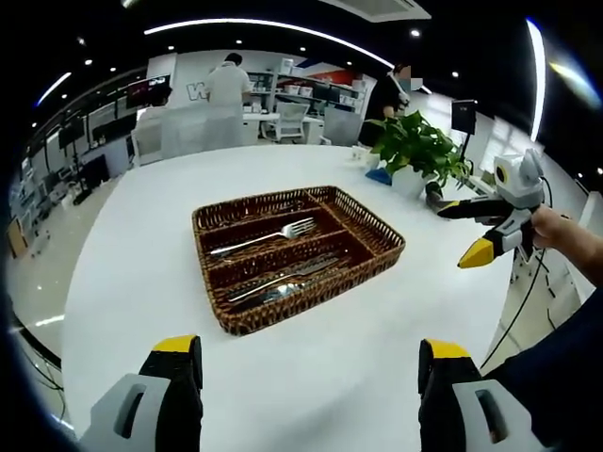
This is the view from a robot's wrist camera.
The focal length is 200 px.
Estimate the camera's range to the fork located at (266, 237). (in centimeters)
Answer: 35.7 cm.
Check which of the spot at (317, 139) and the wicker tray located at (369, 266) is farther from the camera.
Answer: The spot at (317, 139).
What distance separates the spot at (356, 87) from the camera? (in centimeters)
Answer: 378.6 cm.
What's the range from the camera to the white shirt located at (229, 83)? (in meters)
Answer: 1.432 m.
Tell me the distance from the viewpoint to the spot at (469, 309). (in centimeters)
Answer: 30.9 cm.
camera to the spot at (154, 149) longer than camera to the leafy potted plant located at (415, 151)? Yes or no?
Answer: Yes.
